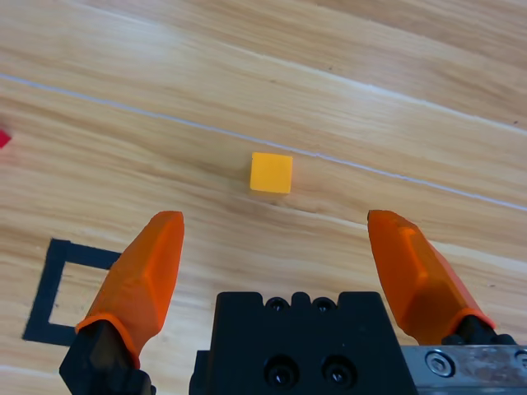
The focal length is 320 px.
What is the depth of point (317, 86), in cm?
37.9
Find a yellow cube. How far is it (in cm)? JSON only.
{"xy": [272, 169], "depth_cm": 32.4}
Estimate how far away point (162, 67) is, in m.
0.359
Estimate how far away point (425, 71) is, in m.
0.399
